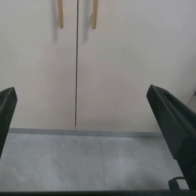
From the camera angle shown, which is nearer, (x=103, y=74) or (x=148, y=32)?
(x=148, y=32)

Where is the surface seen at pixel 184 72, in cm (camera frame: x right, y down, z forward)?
(26.5, -8.0, 60.1)

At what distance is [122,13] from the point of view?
0.460 m

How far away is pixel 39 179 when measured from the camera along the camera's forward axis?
69.0 centimetres

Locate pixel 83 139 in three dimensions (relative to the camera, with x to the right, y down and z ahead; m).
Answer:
(-0.072, 0.199, 0.853)

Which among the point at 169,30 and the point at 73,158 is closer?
the point at 169,30

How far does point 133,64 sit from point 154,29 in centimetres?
11.2

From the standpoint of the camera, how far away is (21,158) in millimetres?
741

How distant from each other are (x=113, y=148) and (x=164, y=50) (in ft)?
1.600

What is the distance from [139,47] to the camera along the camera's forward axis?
1.730ft

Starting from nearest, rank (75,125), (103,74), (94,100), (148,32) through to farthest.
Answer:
(148,32) → (103,74) → (94,100) → (75,125)

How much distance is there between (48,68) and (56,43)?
89 millimetres

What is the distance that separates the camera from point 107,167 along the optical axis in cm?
76.9

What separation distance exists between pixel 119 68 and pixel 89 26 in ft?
0.546

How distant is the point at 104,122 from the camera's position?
0.745 metres

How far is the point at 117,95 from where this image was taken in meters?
0.647

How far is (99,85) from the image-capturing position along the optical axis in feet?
2.006
